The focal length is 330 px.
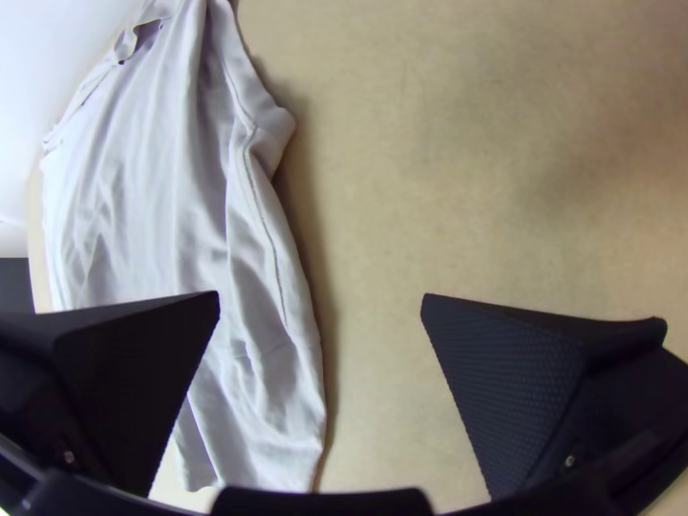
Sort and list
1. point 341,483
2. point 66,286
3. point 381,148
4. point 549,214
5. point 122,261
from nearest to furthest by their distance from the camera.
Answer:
point 549,214 → point 381,148 → point 341,483 → point 122,261 → point 66,286

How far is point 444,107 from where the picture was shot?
152mm

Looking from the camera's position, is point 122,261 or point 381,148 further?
point 122,261

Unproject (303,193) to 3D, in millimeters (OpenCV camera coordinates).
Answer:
(-24, -38, 190)

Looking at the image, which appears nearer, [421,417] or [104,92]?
[421,417]

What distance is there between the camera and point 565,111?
125 millimetres

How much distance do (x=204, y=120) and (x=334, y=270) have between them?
14.9 cm

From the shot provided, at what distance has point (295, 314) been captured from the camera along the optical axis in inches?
7.36

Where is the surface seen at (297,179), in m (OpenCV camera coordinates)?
(-0.028, -0.047, 0.191)

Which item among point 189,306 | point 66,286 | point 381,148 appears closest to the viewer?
point 189,306

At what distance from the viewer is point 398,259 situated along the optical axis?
0.169m

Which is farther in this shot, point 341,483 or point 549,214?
point 341,483

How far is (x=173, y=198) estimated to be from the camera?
0.710ft

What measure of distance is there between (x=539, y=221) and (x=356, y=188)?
98mm

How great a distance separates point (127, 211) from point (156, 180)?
60 millimetres

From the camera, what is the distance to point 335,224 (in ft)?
0.600

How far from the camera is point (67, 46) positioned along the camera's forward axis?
303 mm

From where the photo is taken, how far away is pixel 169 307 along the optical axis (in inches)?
2.93

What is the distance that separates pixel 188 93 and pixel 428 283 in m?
0.216

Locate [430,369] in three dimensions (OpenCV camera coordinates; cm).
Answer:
(4.6, 6.0, 16.5)

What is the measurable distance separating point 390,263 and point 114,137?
0.335m

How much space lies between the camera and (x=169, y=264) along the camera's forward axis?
0.808 feet

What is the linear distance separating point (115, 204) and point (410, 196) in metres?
0.302
